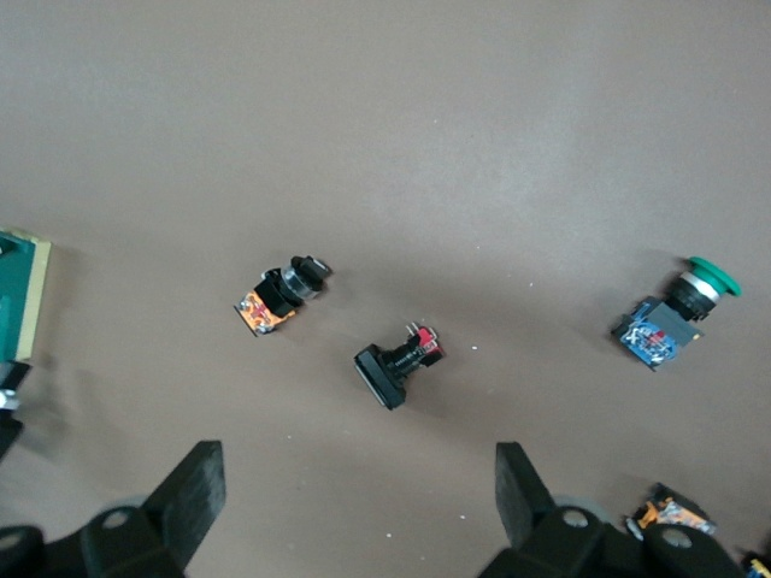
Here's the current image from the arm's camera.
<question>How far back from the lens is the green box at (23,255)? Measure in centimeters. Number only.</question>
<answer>42.1</answer>
